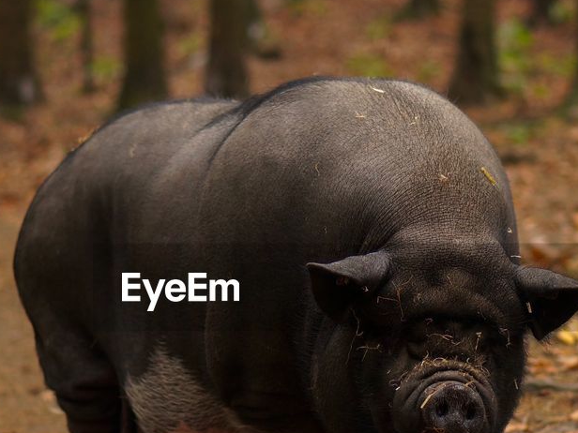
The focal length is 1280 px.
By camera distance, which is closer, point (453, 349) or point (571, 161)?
point (453, 349)

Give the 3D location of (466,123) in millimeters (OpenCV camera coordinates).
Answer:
(765, -400, 5548)

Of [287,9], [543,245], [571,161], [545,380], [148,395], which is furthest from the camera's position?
[287,9]

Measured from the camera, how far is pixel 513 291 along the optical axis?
4.88m

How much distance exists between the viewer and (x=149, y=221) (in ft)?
19.7

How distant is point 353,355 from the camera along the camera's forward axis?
4.93 m

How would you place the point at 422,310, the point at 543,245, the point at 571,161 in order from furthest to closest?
the point at 571,161, the point at 543,245, the point at 422,310

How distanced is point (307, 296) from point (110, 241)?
61.0 inches

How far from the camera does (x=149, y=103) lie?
23.0 ft

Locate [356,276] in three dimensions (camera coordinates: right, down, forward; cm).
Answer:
(24, 22, 463)

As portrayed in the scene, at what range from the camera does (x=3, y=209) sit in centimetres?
1505

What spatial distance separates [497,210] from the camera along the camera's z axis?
514 cm

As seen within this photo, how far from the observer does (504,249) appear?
16.5 feet

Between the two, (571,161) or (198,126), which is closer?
(198,126)

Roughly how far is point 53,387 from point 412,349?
8.93 feet

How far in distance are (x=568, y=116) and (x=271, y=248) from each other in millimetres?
11628

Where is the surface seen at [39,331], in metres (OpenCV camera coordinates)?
(-1.35, 0.62, 6.89)

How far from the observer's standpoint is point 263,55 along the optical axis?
22717 millimetres

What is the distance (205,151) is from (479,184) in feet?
4.59

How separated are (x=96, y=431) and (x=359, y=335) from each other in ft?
7.68

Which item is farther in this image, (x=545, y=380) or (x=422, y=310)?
(x=545, y=380)

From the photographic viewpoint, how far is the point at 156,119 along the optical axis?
6584 mm

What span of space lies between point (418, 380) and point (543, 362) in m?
3.97
